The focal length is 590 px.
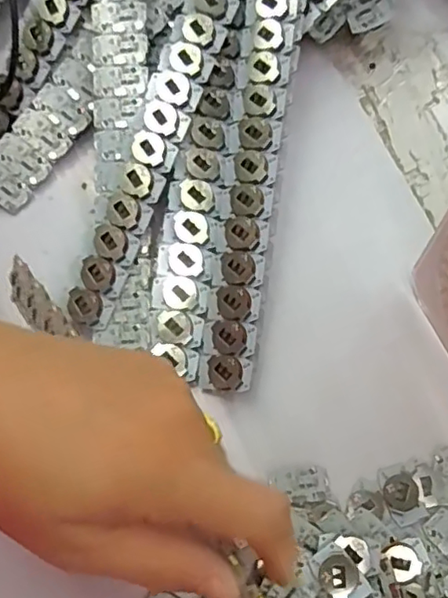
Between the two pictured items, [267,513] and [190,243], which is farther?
[190,243]

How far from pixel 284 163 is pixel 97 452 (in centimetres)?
19.9

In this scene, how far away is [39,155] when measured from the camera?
362 mm

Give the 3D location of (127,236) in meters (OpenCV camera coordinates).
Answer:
(-0.050, -0.031, 0.326)

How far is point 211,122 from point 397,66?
0.415 feet

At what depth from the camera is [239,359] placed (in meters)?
0.30

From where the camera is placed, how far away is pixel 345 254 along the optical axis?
328mm

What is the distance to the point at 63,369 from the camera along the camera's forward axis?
211 millimetres

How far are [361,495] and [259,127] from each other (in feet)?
0.65

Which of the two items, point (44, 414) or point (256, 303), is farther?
point (256, 303)

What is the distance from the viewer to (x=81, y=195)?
14.19 inches

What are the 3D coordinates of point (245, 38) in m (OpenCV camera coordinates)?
(0.014, -0.140, 0.352)

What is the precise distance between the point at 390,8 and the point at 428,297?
177mm

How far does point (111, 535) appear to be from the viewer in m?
0.19

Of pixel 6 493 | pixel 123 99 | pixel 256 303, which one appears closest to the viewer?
pixel 6 493

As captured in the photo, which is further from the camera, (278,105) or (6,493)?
(278,105)

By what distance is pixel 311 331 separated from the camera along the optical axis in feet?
1.04

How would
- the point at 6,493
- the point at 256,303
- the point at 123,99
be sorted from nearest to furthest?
the point at 6,493, the point at 256,303, the point at 123,99

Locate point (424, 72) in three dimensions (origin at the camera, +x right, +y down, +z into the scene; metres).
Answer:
(0.124, -0.136, 0.376)

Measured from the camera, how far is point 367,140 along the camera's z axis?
35.7cm

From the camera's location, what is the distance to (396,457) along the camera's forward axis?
0.960 ft

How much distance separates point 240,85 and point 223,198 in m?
0.06

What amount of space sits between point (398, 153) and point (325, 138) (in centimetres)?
4.8
